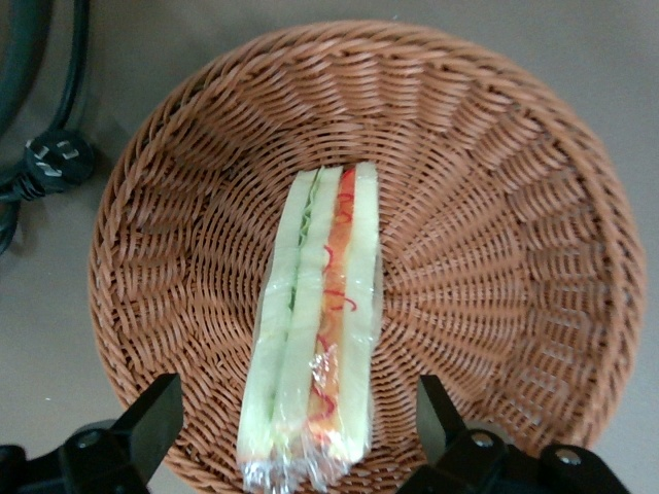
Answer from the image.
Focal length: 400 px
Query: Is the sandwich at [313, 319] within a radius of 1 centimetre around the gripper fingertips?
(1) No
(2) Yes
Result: (1) No
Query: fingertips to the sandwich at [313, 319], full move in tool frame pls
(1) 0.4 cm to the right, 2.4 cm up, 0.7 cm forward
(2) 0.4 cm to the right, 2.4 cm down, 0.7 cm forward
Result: (1) 0.4 cm to the right, 2.4 cm up, 0.7 cm forward
